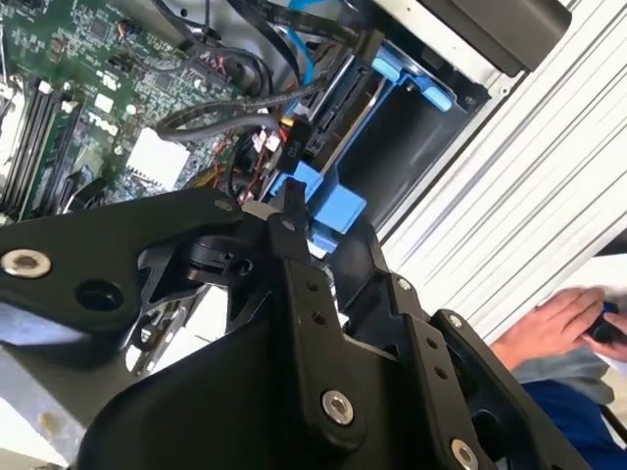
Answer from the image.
[request] Which is closest to the camera between point [517, 288] and point [119, 287]?
[reply] Point [119, 287].
[request] I'd like to know which is nearer the camera: point [516, 135] or point [296, 447].
[reply] Point [296, 447].
[request] What's the distance from my viewpoint to point [240, 188]? Roughly is fine.
[reply] About 32 cm.
[request] How much distance separates the camera from point [458, 363]? Roughly is fine.
[reply] About 11 cm.
